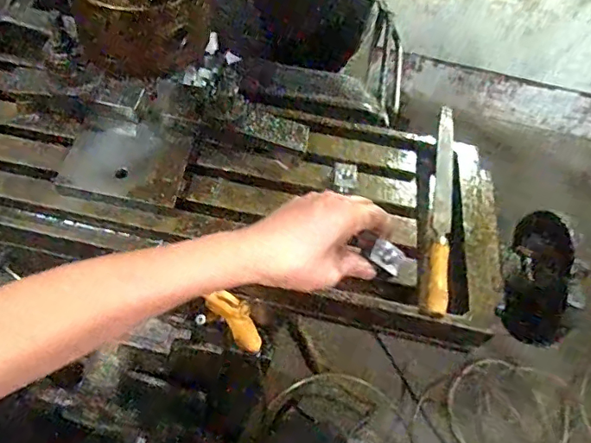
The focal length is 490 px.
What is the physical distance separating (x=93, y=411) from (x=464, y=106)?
1751mm

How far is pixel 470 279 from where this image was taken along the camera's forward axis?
1.775ft

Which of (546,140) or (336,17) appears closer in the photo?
(336,17)

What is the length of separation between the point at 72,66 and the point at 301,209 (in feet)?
1.010

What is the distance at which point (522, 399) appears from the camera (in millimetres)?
1361

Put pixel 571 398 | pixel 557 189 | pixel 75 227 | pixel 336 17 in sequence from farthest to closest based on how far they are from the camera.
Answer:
pixel 557 189, pixel 571 398, pixel 336 17, pixel 75 227

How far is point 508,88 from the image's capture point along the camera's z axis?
1885mm

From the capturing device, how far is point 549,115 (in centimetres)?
195.6

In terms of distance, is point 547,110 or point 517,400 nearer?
point 517,400

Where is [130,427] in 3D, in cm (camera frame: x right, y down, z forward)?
(-20.5, 25.1, 59.6)

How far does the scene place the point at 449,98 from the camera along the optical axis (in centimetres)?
191.4

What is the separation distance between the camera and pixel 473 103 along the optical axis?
6.319ft

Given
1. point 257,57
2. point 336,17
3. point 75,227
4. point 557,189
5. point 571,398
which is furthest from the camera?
point 557,189

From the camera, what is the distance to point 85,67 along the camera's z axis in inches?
19.50

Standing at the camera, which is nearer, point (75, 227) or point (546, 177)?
point (75, 227)

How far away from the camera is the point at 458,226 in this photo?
0.569 metres

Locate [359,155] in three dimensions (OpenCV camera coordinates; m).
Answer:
(0.073, -0.081, 0.609)

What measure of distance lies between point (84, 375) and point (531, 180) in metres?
1.776

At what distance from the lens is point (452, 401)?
1371 millimetres

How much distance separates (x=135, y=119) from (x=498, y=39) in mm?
1529

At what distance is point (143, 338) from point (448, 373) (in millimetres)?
971

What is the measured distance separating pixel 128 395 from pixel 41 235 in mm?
234

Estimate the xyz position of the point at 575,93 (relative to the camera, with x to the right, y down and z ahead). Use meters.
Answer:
(0.967, -0.459, 1.890)
